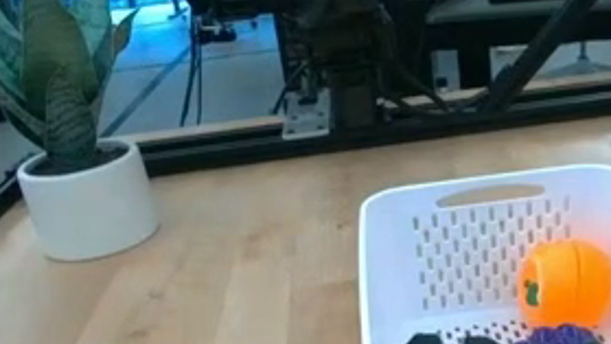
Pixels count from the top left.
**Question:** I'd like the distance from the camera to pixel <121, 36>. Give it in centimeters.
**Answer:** That's 62.8 centimetres.

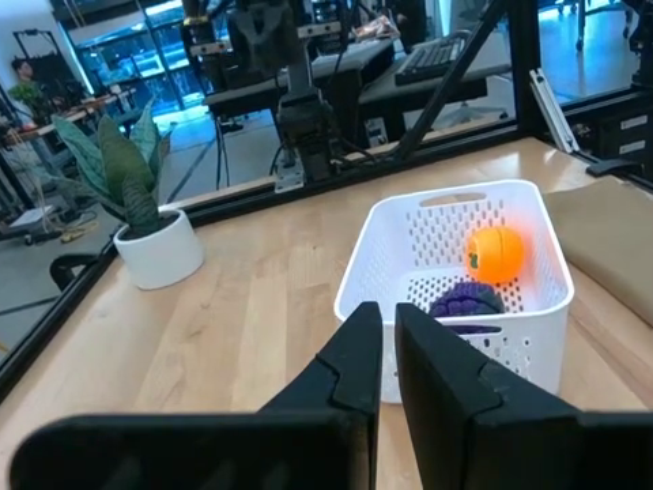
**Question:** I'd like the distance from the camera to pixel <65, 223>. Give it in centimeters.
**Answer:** That's 377.1 centimetres.

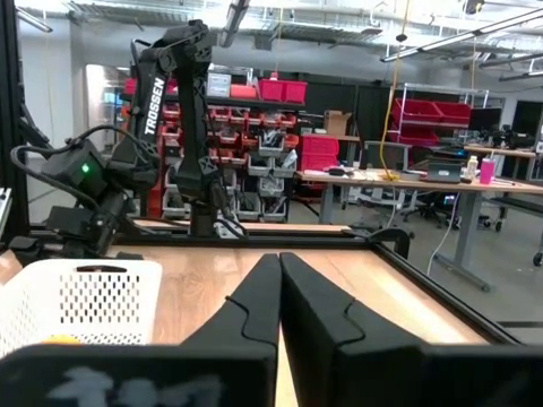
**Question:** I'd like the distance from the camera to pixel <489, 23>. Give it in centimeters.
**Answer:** That's 439.6 centimetres.

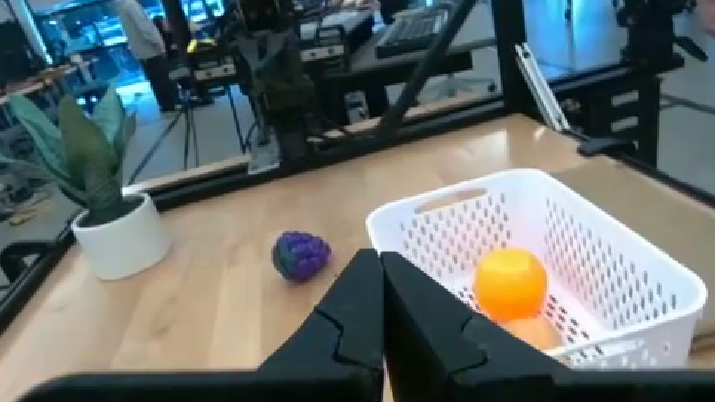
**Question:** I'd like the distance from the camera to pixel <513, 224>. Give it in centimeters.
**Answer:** That's 41.2 centimetres.

